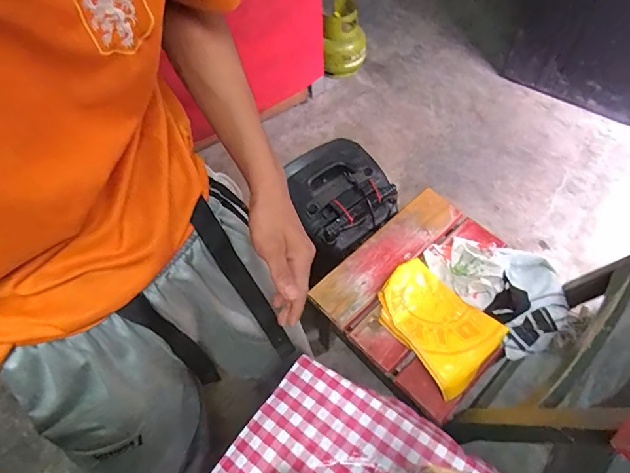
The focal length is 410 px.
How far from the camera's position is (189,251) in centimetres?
44.2

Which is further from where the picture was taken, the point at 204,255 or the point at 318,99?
the point at 318,99

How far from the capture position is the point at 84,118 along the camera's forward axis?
0.300 meters

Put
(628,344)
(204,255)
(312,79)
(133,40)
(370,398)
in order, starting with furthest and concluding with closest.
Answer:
(312,79) → (628,344) → (370,398) → (204,255) → (133,40)

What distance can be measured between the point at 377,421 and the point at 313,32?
1522 mm

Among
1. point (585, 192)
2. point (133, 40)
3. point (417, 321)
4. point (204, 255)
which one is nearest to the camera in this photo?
point (133, 40)

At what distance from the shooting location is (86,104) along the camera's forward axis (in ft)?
0.972

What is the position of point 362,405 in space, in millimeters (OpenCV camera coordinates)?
(60, 209, 506)

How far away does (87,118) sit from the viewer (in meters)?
0.303

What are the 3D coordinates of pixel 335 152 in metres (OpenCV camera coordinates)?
(0.055, -0.212, 1.033)

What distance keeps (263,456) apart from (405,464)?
6.47 inches

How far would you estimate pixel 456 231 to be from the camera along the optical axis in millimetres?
931

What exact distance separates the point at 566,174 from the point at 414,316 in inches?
40.03

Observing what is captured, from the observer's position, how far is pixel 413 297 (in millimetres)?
837

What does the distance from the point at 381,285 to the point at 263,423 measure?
0.409 meters

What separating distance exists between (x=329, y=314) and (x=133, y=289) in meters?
0.507

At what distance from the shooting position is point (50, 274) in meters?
0.370

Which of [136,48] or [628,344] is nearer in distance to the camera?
[136,48]

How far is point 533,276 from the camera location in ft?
2.644

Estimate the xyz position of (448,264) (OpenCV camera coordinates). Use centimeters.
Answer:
(29.3, 6.2, 87.5)

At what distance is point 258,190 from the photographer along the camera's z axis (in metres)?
0.428

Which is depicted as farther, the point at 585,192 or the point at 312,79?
the point at 312,79

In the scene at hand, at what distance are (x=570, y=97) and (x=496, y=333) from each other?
4.459 ft
